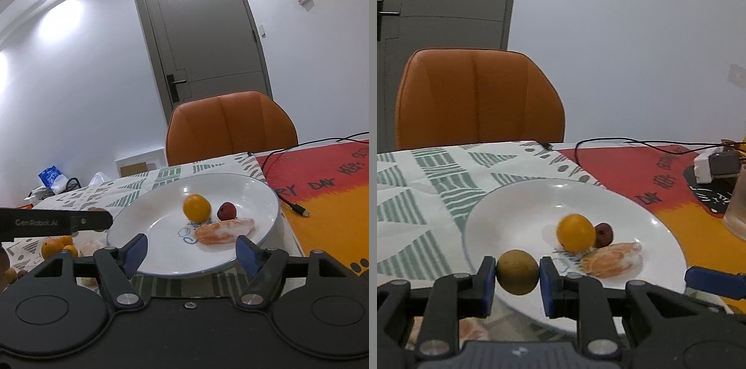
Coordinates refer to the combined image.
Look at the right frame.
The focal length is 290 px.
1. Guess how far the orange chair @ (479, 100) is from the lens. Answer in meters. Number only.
0.726
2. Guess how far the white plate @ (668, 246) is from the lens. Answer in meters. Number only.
0.275
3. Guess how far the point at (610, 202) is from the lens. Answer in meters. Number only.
0.332
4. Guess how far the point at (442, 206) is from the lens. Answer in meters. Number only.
0.303
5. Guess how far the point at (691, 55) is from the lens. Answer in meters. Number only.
0.747
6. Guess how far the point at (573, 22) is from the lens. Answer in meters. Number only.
1.126
